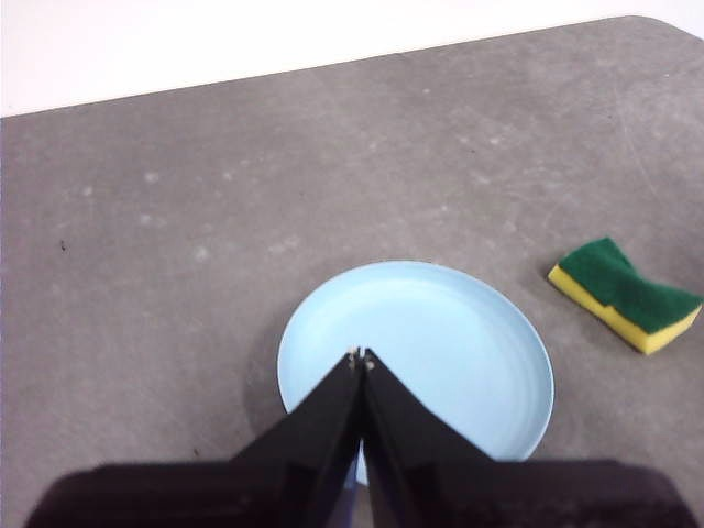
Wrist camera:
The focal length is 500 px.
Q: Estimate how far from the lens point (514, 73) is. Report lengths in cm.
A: Its depth is about 79.7 cm.
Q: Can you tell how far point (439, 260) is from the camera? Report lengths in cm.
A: Roughly 48.4 cm from the viewpoint.
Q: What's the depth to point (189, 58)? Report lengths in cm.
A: Looks like 67.8 cm.
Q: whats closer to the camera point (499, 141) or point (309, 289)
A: Looks like point (309, 289).
